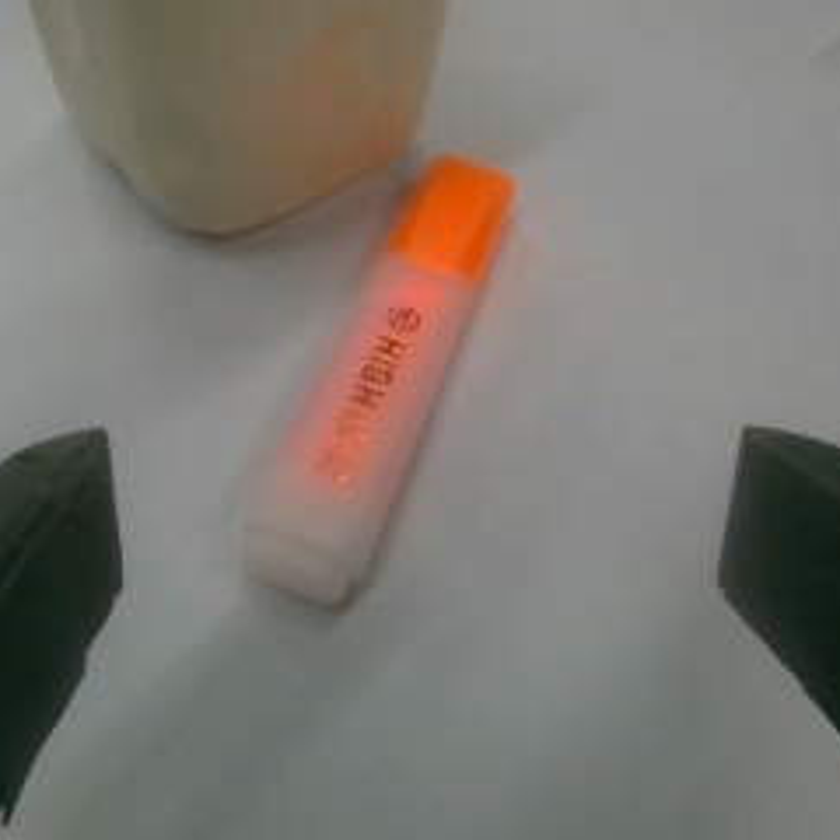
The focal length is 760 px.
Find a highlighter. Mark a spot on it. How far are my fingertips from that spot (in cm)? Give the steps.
Where the fingertips would meet: pixel (416, 463), depth ≈ 11.2 cm
Highlighter: pixel (376, 383), depth ≈ 15.7 cm
Forward = object depth - fingertip depth = 15.7 - 11.2 = 4.5 cm
Right of the fingertips ≈ -0.4 cm
Down from the fingertips ≈ -1.4 cm
Total distance = √(forward² + right² + down²) = √(4.5² + (-0.4)² + (-1.4)²) = 4.7 cm
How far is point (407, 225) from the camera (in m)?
0.181
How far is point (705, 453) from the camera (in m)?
0.170
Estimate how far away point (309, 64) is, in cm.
15.6
